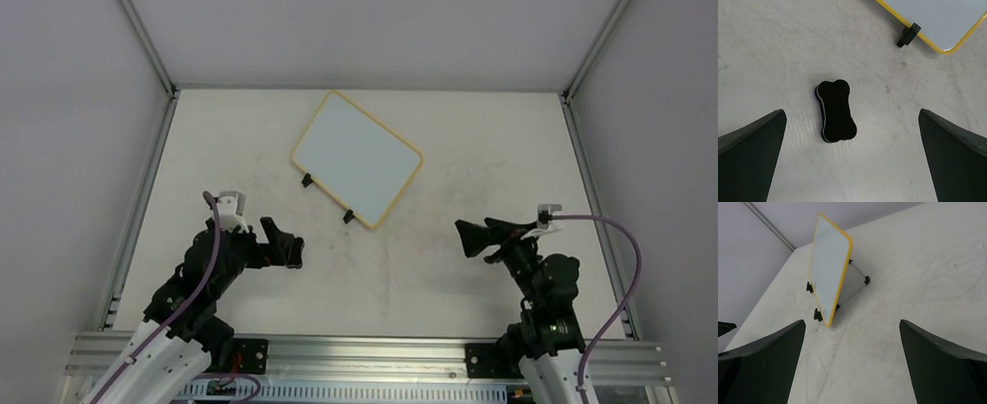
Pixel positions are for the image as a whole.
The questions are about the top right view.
What's the spacing between the jaw tips and the black bone-shaped eraser at [835, 110]?
(a) 11.5 centimeters
(b) 23.1 centimeters
(a)
